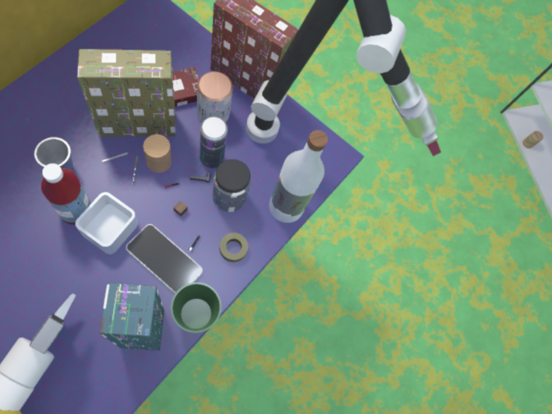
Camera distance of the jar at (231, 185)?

95.1 centimeters

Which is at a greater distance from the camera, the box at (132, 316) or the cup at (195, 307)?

the cup

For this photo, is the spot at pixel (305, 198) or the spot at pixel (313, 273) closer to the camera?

the spot at pixel (305, 198)

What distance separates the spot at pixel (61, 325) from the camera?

78.1 centimeters

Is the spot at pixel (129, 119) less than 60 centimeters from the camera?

no

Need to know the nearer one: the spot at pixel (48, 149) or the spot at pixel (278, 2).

the spot at pixel (48, 149)

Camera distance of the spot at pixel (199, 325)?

95.5 centimeters

